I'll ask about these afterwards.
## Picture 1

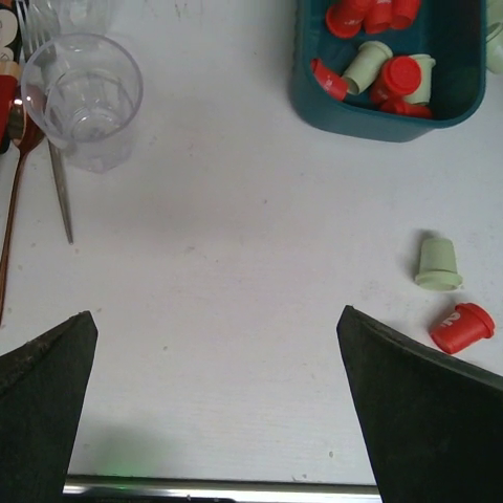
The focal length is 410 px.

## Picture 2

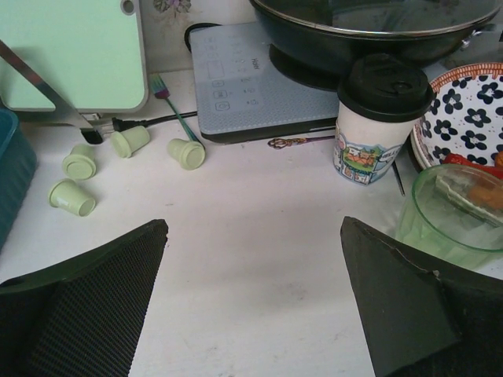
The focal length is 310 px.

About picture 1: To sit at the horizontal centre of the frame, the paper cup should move left.
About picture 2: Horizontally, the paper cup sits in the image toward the left.
